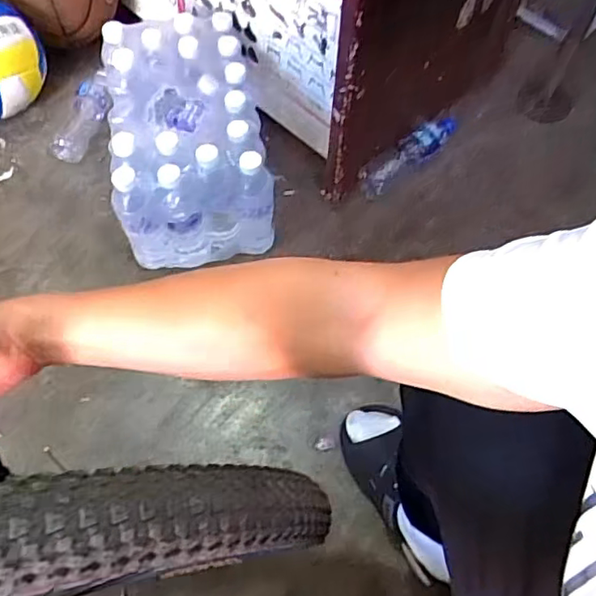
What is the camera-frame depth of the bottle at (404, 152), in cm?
109.1
